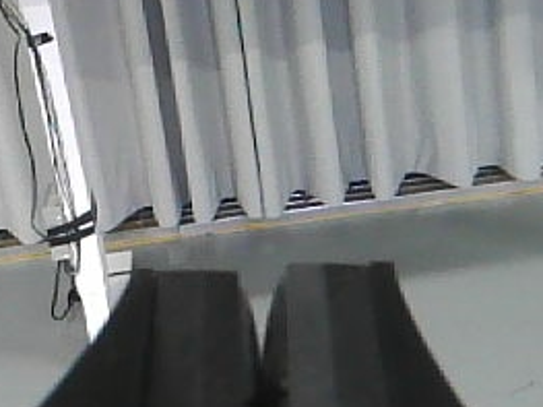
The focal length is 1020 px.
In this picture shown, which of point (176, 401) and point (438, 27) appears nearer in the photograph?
point (176, 401)

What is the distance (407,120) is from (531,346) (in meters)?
0.607

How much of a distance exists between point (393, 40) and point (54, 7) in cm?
67.4

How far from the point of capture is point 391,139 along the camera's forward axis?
2118 millimetres

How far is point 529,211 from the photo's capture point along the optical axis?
2.081m

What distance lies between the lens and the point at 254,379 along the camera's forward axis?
0.328 feet

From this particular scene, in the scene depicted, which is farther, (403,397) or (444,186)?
(444,186)

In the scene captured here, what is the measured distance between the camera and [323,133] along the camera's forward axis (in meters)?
2.072

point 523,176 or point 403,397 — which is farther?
point 523,176

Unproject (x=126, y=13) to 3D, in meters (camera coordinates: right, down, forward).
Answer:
(-0.280, -0.365, 1.933)

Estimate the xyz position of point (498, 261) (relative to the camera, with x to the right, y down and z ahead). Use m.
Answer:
(0.422, 0.106, 1.931)

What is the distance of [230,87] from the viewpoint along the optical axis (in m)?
2.005

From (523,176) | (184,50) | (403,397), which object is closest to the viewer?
(403,397)

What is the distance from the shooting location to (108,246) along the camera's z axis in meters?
2.134

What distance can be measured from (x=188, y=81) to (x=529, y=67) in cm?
69.1

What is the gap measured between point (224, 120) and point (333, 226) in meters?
0.312

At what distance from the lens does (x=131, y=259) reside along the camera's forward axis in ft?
6.695

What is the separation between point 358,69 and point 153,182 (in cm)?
47.6

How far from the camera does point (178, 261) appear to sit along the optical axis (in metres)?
2.037

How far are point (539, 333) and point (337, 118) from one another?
0.616 meters

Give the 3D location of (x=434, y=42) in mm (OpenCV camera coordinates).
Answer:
(327, -322, 2026)

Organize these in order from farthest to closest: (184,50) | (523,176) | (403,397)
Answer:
(523,176) > (184,50) > (403,397)

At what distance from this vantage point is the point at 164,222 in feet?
6.971
